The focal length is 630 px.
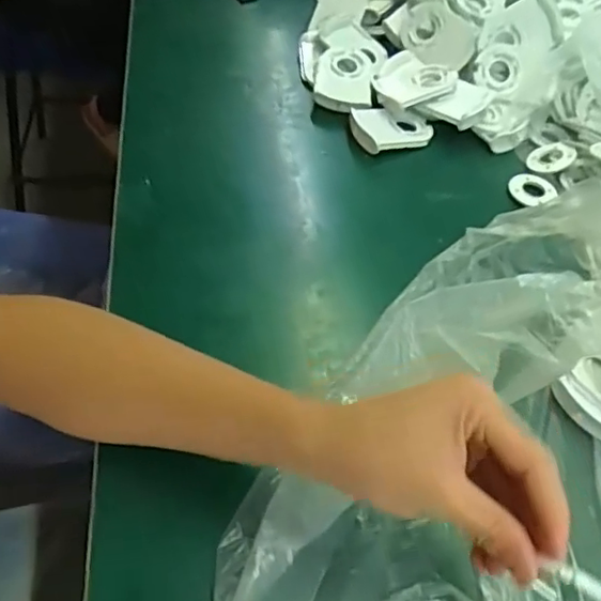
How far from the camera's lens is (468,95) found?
648 millimetres

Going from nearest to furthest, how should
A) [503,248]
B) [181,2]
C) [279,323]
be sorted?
[279,323] < [503,248] < [181,2]

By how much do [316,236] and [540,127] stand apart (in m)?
0.293

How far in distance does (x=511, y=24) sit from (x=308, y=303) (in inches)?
15.46

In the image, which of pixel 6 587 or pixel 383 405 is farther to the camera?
pixel 6 587

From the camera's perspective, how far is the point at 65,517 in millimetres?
562

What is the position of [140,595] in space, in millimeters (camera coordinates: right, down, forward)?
(-88, 163, 350)

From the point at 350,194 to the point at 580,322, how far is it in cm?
25.1

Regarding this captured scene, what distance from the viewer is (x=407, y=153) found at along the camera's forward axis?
61.9cm

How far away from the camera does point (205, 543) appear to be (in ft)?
1.207

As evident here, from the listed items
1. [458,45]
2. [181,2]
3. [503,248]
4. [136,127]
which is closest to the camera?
[503,248]

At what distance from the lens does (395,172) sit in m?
0.604

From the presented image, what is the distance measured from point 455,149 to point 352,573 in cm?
42.9

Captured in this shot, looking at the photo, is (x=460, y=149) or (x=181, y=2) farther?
(x=181, y=2)

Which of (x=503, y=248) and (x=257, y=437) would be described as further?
(x=503, y=248)

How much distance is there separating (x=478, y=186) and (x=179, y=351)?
1.209 ft

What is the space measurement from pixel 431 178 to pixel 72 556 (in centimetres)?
46.7

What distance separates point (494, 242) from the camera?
20.59 inches

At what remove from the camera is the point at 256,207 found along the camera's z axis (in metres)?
0.548

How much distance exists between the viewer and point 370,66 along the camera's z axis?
683mm

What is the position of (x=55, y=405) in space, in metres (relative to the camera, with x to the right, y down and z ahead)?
(-0.140, 0.060, 0.362)

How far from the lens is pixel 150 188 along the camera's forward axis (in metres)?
0.548

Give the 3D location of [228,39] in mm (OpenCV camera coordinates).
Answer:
(-81, -295, 716)
